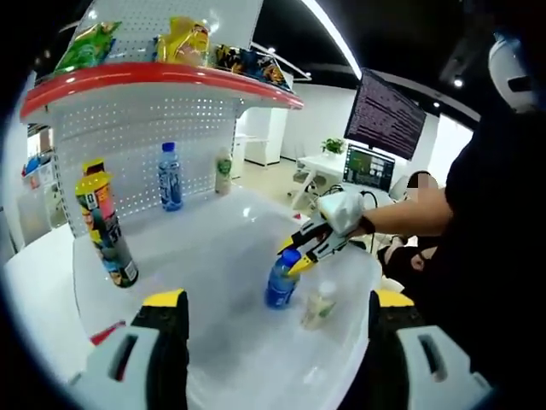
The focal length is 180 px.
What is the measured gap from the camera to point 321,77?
4.057 meters

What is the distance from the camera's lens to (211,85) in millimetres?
248

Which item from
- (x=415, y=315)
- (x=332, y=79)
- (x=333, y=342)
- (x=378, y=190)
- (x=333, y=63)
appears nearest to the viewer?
(x=415, y=315)

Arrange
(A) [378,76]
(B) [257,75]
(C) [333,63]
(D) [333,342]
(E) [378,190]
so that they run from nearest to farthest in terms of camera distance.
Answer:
1. (D) [333,342]
2. (B) [257,75]
3. (A) [378,76]
4. (E) [378,190]
5. (C) [333,63]

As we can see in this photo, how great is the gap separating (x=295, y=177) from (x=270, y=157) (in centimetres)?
226.0

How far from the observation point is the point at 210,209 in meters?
0.547

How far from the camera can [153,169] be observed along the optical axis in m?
0.472

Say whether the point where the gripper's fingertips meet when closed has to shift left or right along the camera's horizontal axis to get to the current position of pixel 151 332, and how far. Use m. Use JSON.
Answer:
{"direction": "left", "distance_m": 0.050}

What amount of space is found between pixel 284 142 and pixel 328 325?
5492 millimetres

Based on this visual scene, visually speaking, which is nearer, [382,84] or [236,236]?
[236,236]

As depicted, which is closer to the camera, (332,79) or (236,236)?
(236,236)

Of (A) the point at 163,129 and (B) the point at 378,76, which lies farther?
(B) the point at 378,76

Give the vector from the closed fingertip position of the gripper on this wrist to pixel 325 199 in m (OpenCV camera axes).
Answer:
(0.086, -0.064, 0.189)

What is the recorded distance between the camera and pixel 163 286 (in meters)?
0.227

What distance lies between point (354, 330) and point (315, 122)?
5265 mm

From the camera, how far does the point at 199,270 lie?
0.301 m

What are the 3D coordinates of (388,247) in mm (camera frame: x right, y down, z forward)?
(751, 273, 1042)

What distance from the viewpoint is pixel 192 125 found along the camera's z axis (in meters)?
0.523

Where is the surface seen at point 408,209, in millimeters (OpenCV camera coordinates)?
(264, 5, 297)

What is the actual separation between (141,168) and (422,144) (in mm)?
4877

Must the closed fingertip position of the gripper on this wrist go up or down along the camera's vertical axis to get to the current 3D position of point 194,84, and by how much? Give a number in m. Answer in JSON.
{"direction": "up", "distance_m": 0.254}

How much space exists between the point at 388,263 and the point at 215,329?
0.954 m

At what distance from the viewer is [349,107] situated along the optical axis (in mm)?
4052

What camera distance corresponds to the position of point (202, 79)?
226 mm

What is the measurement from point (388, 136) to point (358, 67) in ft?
8.891

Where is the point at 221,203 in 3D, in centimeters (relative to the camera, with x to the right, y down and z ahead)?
(-19.5, -1.2, 59.2)

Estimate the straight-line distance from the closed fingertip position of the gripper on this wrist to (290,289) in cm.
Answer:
29.9
